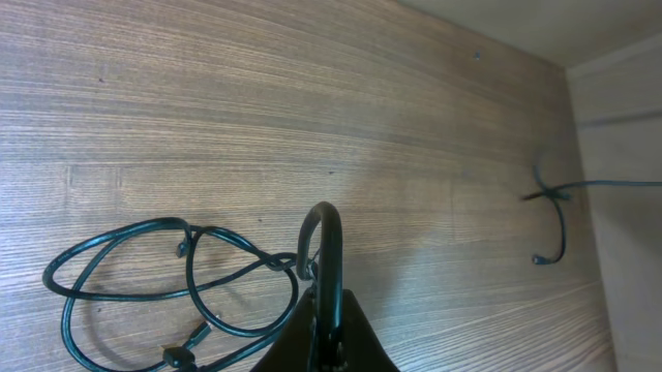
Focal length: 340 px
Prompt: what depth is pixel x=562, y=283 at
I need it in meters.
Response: It's about 0.656 m away.

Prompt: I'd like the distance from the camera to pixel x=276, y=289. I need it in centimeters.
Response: Its depth is about 36.0 cm.

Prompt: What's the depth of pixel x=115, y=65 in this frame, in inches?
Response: 12.3 in, roughly.

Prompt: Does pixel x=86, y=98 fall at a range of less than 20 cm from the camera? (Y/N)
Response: N

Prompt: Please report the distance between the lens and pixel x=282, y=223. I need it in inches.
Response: Roughly 14.8 in from the viewpoint.

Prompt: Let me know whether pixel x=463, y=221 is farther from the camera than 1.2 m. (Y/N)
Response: N

